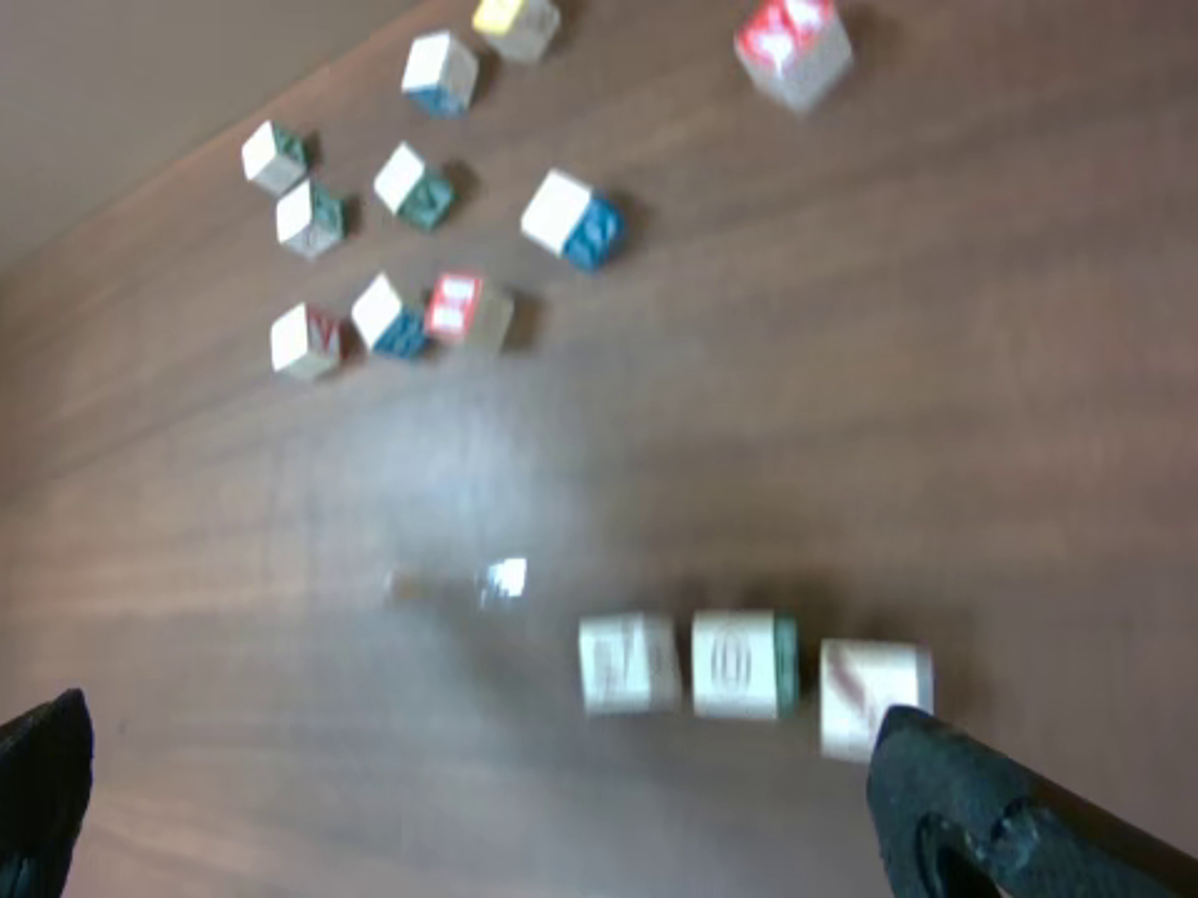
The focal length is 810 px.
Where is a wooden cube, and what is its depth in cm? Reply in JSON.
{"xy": [747, 639], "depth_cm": 28.3}
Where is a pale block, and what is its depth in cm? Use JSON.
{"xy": [625, 644], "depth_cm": 31.2}
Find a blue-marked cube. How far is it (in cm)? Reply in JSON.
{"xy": [570, 220], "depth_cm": 37.2}
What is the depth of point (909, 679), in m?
0.253
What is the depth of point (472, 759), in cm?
37.8
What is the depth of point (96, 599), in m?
0.613
